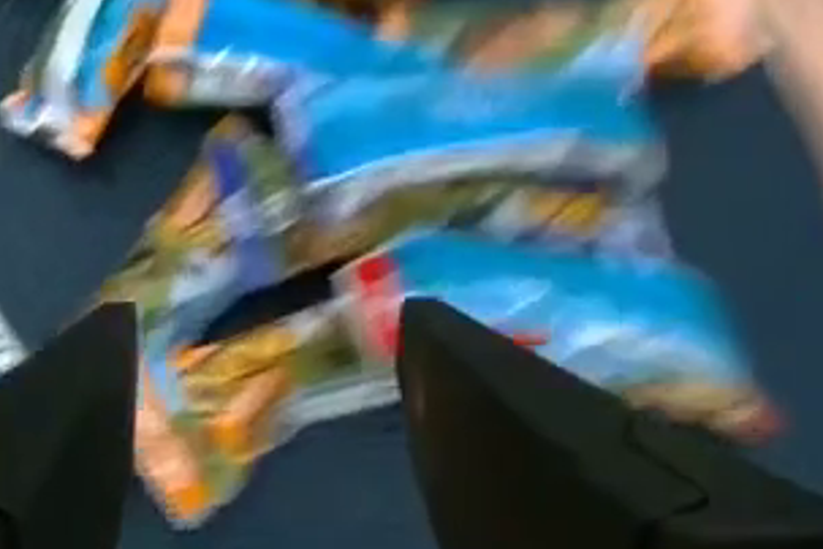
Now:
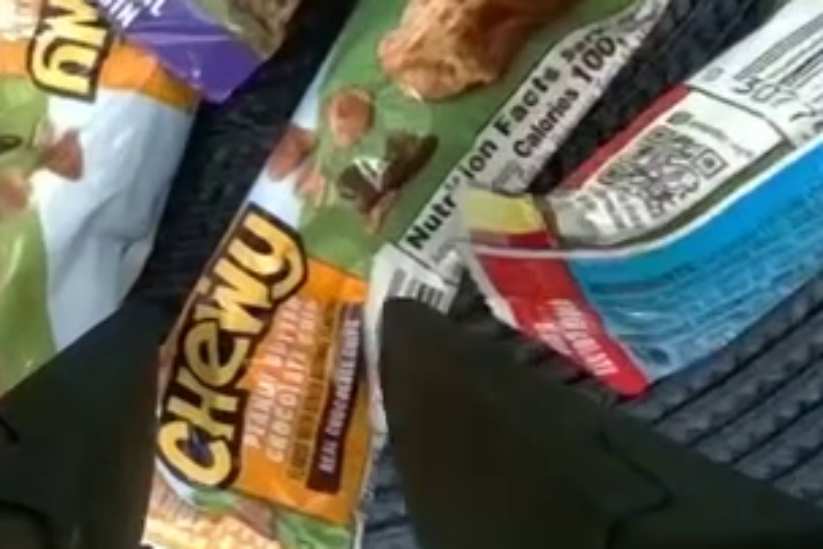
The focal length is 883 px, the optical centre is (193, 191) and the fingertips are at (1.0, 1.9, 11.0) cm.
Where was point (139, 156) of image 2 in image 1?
[217, 292]
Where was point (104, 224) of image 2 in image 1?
[190, 310]
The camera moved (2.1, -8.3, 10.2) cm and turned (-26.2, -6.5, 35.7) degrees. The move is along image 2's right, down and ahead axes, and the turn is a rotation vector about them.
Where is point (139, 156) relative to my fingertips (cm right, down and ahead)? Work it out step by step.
In image 1: (217, 292)
Lens distortion: small
Corrected for the turn = (217, 292) rotated by (26.2, 6.5, -35.7) degrees = (246, -168)
Parallax in y = -168 - 156 = -324 px
Pixels from centre = -168 - 191 = -359 px
Depth = (focal length * move down - pixels from centre * move ahead) / parallax = (883 * (-8.3) - (-359) * 10.2) / (-324) = (-7328.9 - (-3661.8)) / (-324) = -3667.1 / (-324) = 11.3 cm
Right of the camera = (x - centre x) * depth / focal length = (139 - 193) * 11.3 / 883 = -0.7 cm
Down from the camera = (y - centre y) * depth / focal length = (156 - 191) * 11.3 / 883 = -0.4 cm
Offset = (right, down, depth) - fingertips = (-0.7, -0.4, 11.3) - (1.0, 1.9, 11.0) = (-1.7, -2.3, 0.3) cm
Between the fingers? no
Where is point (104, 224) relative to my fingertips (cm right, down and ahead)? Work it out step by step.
In image 1: (190, 310)
Lens distortion: small
Corrected for the turn = (190, 310) rotated by (26.2, 6.5, -35.7) degrees = (233, -133)
Parallax in y = -133 - 224 = -357 px
Pixels from centre = -133 - 191 = -324 px
Depth = (focal length * move down - pixels from centre * move ahead) / parallax = (883 * (-8.3) - (-324) * 10.2) / (-357) = (-7328.9 - (-3304.8)) / (-357) = -4024.1 / (-357) = 11.3 cm
Right of the camera = (x - centre x) * depth / focal length = (104 - 193) * 11.3 / 883 = -1.1 cm
Down from the camera = (y - centre y) * depth / focal length = (224 - 191) * 11.3 / 883 = 0.4 cm
Offset = (right, down, depth) - fingertips = (-1.1, 0.4, 11.3) - (1.0, 1.9, 11.0) = (-2.1, -1.5, 0.3) cm
Between the fingers? maybe
